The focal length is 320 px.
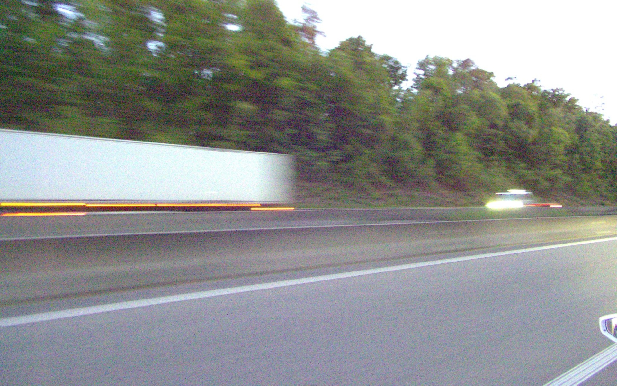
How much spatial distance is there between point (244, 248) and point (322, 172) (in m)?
36.1

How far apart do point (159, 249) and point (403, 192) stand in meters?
42.2

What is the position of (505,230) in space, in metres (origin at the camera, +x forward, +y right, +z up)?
(10.32, 6.35, -1.10)

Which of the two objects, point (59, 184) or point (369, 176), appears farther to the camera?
point (369, 176)

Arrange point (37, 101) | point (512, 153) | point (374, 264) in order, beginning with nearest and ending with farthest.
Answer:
point (374, 264) < point (37, 101) < point (512, 153)

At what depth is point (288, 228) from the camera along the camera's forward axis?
24.7 feet

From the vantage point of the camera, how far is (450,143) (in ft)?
179

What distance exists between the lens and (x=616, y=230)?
48.7ft

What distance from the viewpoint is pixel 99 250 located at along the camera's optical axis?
15.4 ft

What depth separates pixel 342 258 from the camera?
6.78 metres

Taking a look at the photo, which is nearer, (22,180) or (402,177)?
(22,180)

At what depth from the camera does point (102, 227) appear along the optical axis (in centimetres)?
649

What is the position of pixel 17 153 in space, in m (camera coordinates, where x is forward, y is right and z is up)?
(14.60, -13.53, 1.84)

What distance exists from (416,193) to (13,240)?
45.0m

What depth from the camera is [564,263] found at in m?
7.55

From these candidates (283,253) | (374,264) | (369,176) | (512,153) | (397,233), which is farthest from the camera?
(512,153)

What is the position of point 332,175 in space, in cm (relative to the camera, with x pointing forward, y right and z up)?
(4160, 280, 255)

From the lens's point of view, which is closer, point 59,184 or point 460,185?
point 59,184

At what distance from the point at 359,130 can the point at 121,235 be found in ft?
144

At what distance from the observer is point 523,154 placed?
69783mm

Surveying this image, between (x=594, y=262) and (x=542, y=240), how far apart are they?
373cm

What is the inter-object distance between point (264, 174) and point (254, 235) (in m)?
12.6

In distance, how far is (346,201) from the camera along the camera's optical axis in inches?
1419
